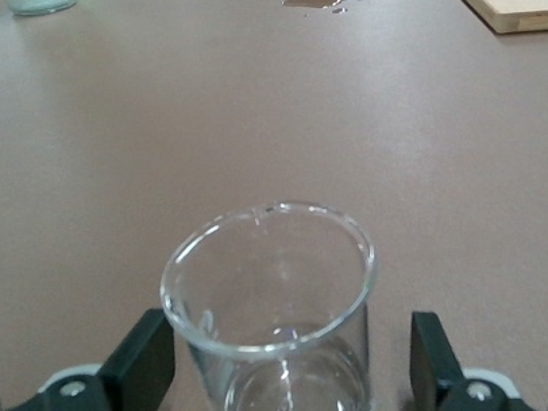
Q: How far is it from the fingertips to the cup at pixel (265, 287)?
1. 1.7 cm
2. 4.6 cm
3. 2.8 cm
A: 1
